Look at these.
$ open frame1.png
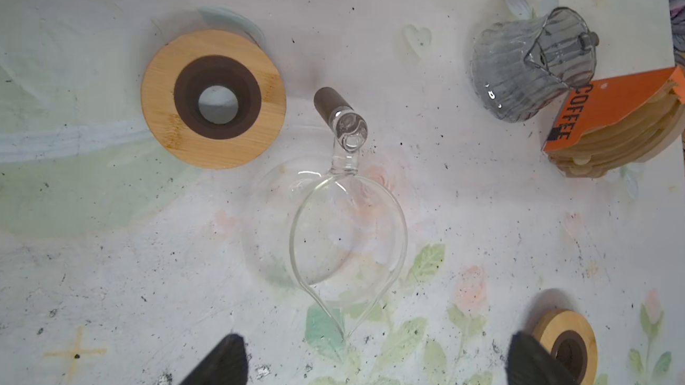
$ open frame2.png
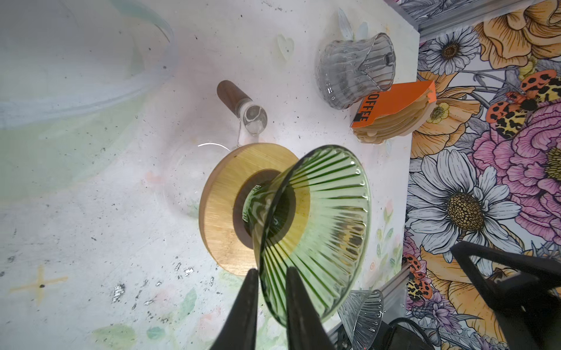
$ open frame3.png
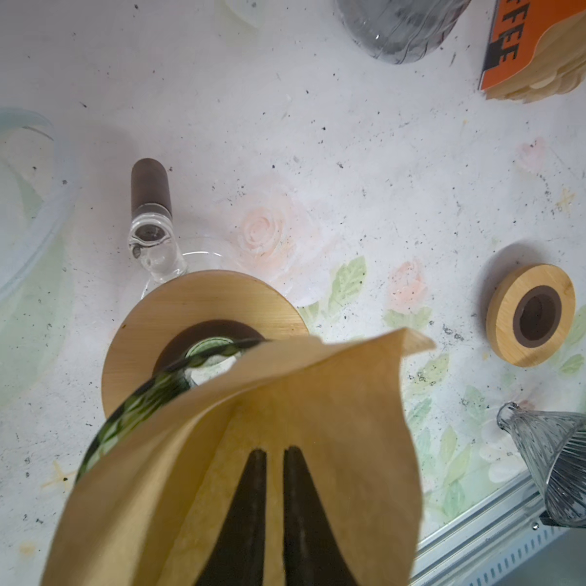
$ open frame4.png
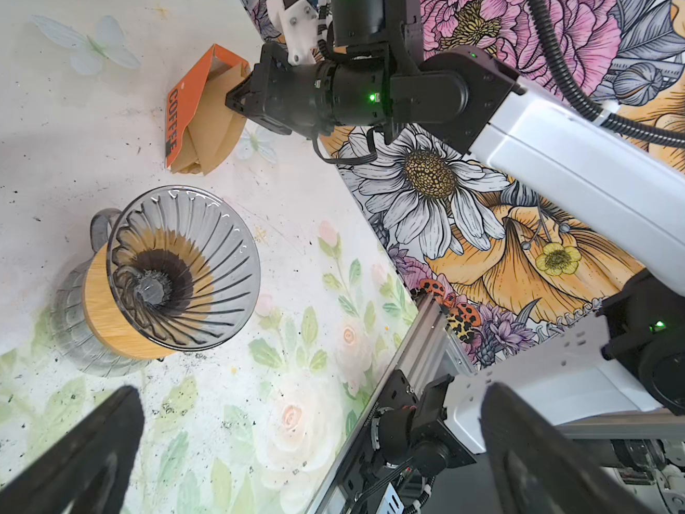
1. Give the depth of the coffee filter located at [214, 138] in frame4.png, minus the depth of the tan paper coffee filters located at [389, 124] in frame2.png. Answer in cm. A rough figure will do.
6
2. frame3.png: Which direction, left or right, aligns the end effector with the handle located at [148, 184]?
left
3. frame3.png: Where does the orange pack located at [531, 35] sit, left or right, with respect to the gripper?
right
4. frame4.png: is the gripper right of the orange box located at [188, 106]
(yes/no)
yes
